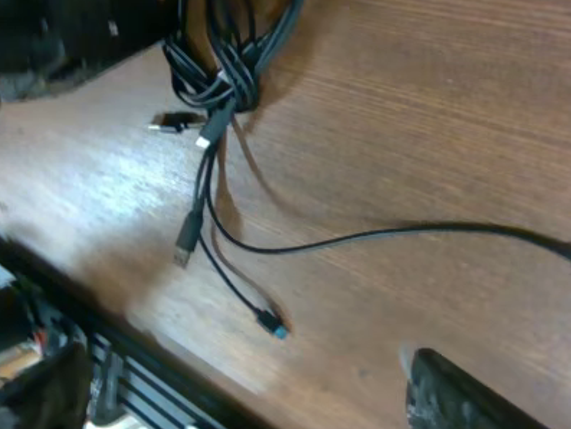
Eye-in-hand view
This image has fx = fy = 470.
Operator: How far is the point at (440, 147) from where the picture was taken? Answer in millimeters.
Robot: 243 millimeters
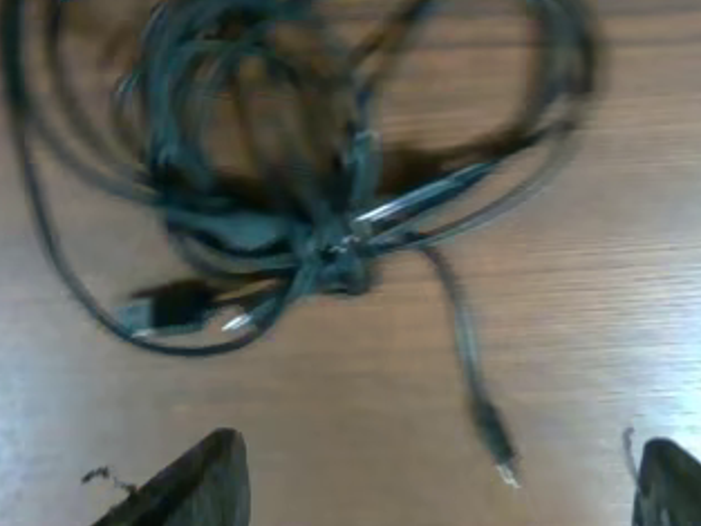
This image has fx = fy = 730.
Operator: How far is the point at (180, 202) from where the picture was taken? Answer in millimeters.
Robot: 246 millimeters
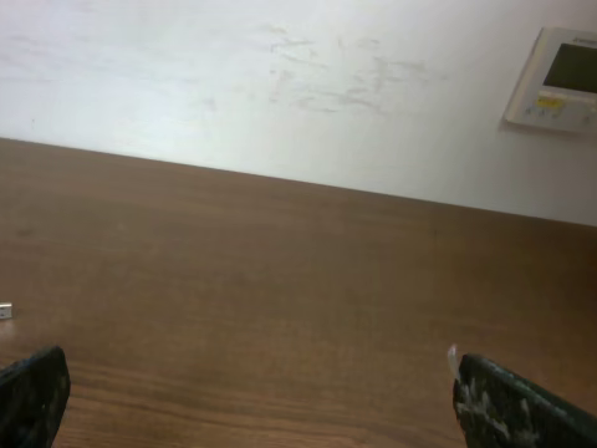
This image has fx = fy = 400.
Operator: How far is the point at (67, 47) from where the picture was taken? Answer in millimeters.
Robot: 522 millimeters
